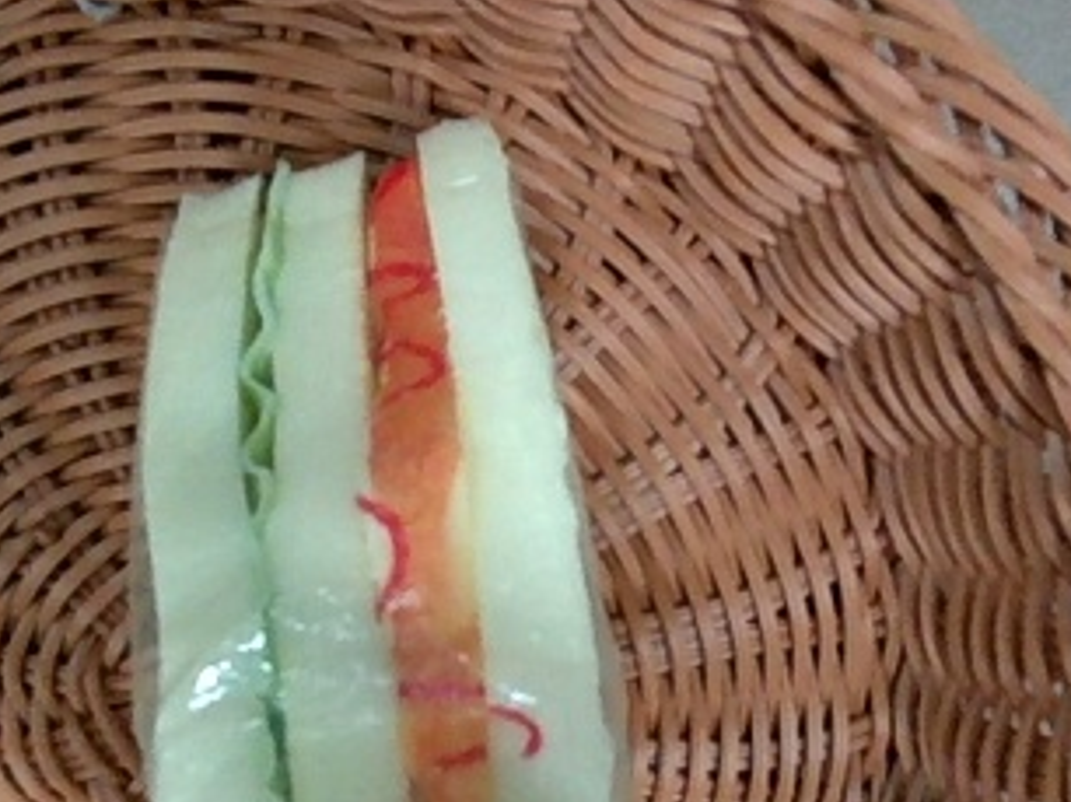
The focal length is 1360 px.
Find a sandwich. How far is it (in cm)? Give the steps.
Location: (383, 649)
Endpoints: (147, 724), (622, 714)
Apparent size = sqrt((622 - 147)^2 + (724 - 714)^2) = 475 px
Real size ≈ 5.0 cm
Depth = focal length * real size / apparent size = 1360 * 5.0 / 475 = 14.3 cm
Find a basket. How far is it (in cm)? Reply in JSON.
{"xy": [936, 513], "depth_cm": 20.1}
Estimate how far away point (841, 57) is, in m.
0.154
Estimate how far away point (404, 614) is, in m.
0.143
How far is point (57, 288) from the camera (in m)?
0.204
